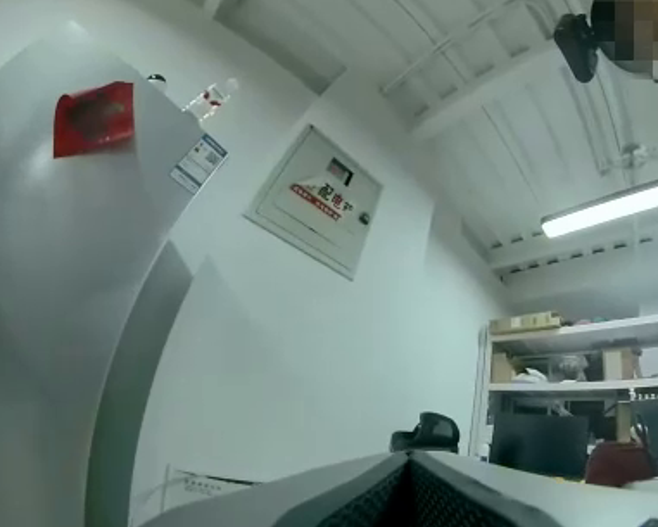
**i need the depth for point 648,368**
around 35.6 in

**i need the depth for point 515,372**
around 61.2 in

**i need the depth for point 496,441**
around 44.5 in

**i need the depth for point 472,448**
around 55.5 in

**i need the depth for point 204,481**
around 23.1 in

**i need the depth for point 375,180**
around 52.0 in

